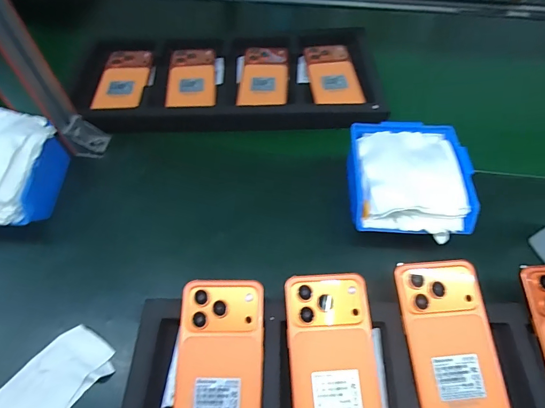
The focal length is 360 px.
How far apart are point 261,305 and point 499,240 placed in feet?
0.956

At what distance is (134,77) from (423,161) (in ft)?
1.476

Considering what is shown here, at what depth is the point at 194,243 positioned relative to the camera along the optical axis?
0.417 m

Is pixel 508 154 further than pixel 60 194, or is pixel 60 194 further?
pixel 508 154

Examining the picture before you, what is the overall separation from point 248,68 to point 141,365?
0.458m

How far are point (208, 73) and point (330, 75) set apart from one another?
0.197 metres

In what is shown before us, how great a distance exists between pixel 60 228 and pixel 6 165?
0.293ft

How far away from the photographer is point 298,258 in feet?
1.332

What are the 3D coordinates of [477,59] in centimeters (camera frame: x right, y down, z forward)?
(42.9, -30.4, 74.7)

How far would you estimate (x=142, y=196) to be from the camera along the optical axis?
1.440ft

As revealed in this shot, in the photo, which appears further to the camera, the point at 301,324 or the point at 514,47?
the point at 514,47

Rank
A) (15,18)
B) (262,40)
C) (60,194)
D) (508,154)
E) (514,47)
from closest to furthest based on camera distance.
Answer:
(15,18)
(60,194)
(262,40)
(514,47)
(508,154)

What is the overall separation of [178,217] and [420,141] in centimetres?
29.9

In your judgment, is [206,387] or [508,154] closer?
[206,387]

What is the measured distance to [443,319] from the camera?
33.4 centimetres

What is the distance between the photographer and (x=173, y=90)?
55.2cm

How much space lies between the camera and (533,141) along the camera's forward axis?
72.7 cm

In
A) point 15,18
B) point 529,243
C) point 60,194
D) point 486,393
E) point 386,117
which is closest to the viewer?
point 486,393

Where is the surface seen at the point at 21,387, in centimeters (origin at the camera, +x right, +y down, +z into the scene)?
(-23.9, 17.5, 34.0)

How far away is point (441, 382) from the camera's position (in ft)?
1.039

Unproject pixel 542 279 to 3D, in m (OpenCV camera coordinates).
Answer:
(0.259, 0.072, 0.343)

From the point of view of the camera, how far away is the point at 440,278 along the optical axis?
34.4 centimetres

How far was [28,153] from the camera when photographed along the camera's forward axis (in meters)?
0.398
